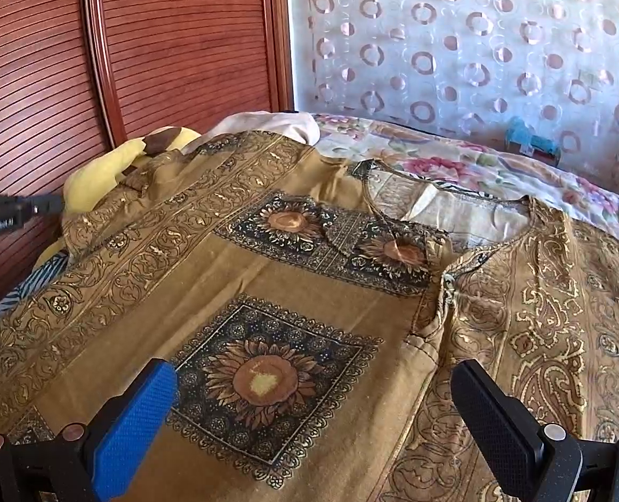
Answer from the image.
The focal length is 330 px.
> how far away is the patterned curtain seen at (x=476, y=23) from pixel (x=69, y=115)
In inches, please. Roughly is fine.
Around 72 in.
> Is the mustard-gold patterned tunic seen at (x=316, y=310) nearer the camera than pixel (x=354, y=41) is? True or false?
true
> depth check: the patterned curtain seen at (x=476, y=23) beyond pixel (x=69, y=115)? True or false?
true
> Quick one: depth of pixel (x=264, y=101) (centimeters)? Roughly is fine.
It's roughly 115 cm from the lens.
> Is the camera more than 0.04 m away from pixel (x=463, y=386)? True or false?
true
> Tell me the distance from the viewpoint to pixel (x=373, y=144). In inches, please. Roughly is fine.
Around 43 in.
